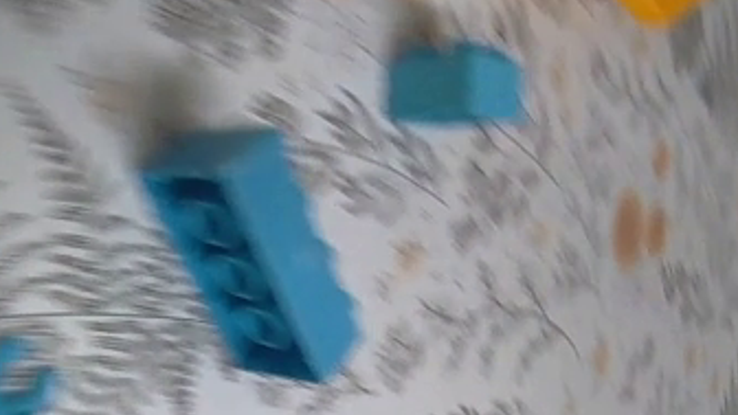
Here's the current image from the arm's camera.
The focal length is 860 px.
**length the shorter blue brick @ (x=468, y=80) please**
4.1 centimetres

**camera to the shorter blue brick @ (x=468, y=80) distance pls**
25.0 centimetres

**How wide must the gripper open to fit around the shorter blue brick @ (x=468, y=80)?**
2.2 centimetres

